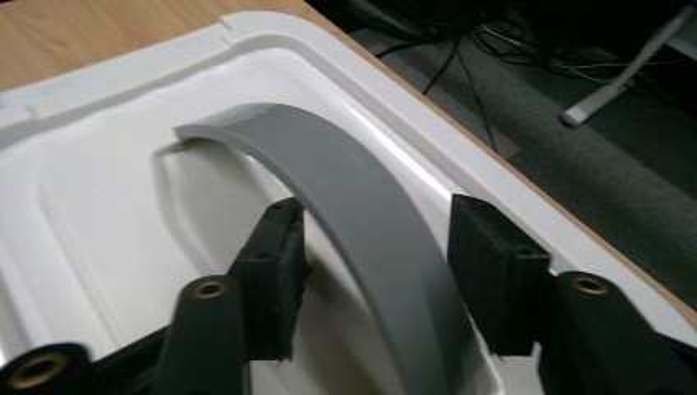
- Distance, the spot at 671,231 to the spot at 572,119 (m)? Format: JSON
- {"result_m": 0.50}
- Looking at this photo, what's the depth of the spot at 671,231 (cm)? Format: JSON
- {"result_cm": 119}
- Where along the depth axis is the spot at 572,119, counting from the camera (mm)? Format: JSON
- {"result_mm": 1379}
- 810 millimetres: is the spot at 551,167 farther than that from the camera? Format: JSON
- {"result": true}
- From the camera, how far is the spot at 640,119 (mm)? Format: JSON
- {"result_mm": 1499}
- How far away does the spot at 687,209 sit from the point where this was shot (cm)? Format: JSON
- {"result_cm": 126}
